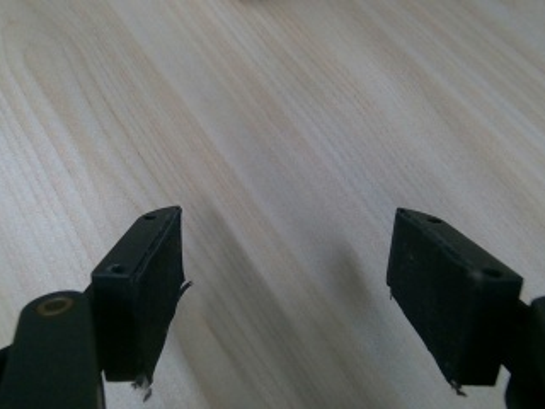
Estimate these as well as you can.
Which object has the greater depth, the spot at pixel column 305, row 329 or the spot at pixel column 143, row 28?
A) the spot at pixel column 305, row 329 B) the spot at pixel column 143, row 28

B

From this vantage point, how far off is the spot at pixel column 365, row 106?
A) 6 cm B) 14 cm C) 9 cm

B

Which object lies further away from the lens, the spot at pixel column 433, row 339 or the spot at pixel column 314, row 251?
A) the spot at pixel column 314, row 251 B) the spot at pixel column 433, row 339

A

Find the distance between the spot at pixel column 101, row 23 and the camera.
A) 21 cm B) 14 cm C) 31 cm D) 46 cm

B

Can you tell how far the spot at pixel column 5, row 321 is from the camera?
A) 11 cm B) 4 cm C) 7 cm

A

